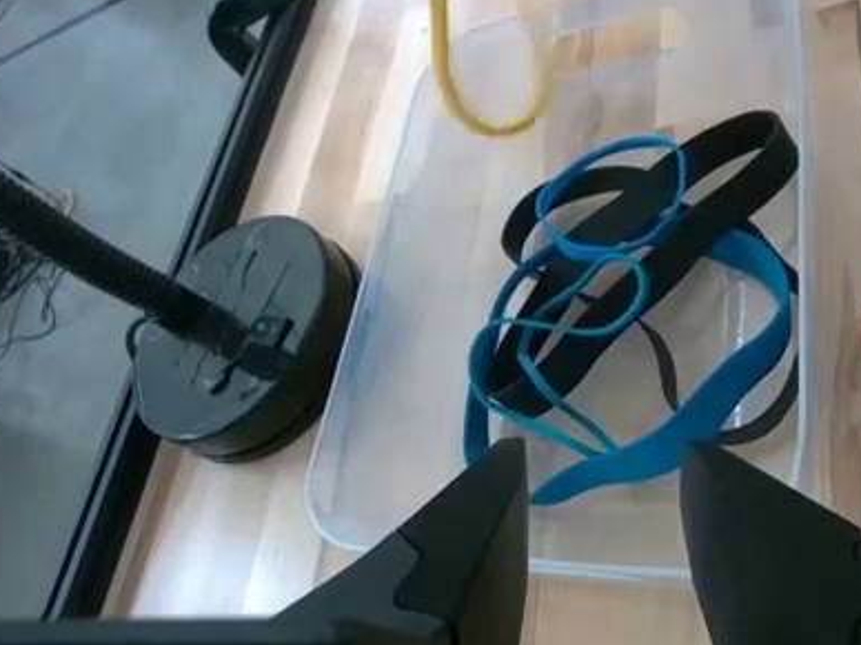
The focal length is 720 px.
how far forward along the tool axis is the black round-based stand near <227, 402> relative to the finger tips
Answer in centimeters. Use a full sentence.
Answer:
The fingertips would come level with the black round-based stand near <227, 402> after a forward move of 19.9 centimeters.
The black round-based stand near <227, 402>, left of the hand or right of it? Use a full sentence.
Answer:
Relative to my fingers, the black round-based stand near <227, 402> is on my left.
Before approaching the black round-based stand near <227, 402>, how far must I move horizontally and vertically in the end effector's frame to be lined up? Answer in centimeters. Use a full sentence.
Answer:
The alignment correction needed for the black round-based stand near <227, 402> in the end effector's frame is 15.3 centimeters to the left and 7.9 centimeters down.
